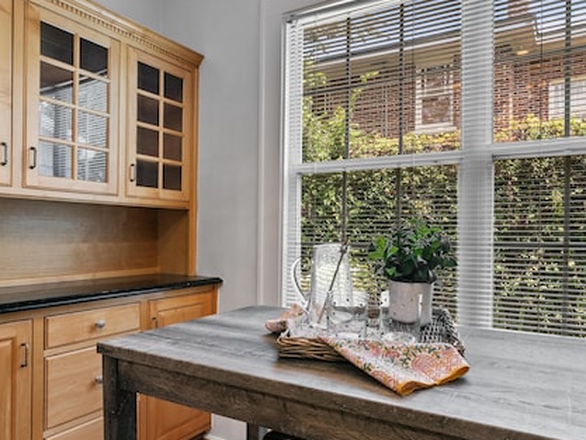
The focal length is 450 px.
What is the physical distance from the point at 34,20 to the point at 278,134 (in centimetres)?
117

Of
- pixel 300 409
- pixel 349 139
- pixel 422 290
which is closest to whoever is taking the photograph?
pixel 300 409

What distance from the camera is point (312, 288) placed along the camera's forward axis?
126cm

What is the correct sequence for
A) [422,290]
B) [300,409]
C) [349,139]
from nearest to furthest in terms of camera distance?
[300,409] → [422,290] → [349,139]

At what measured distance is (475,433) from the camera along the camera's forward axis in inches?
29.2

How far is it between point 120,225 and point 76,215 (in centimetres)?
27

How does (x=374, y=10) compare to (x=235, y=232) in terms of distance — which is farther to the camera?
(x=235, y=232)

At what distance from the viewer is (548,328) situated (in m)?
1.69

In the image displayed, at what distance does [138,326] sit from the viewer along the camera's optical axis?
227 cm

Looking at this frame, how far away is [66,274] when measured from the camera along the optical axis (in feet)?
8.38

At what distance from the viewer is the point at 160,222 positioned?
3.03 m

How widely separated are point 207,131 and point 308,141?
0.72m

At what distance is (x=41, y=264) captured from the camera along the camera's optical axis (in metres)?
2.45

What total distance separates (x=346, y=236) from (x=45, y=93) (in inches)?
59.2

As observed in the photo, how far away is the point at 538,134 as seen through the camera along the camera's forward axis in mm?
1728

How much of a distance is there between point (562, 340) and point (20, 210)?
245 cm

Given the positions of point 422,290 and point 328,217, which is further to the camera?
point 328,217

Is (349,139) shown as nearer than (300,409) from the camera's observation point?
No

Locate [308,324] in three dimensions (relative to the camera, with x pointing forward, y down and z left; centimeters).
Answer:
(127, 30, -5)

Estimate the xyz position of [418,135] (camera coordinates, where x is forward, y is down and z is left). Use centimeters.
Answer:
(204, -39, -58)

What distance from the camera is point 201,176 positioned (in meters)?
2.82

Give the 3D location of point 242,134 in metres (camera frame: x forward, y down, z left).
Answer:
(2.64, -0.49, 0.28)

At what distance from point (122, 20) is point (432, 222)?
72.2 inches
